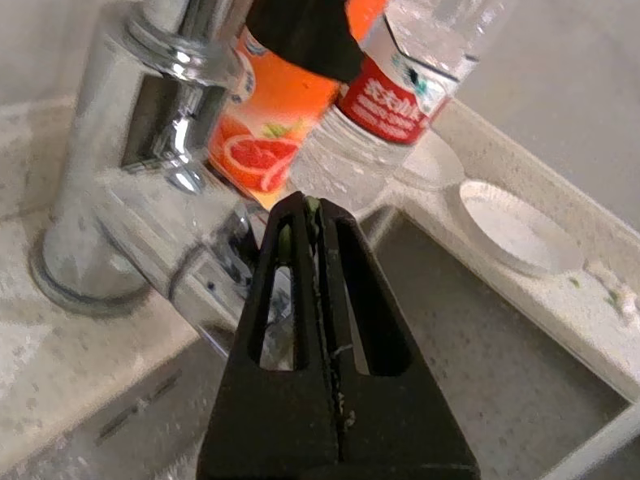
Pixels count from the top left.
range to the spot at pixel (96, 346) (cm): 23
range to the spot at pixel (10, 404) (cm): 19
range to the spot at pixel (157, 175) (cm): 21
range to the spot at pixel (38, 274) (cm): 24
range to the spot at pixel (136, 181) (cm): 21
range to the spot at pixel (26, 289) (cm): 23
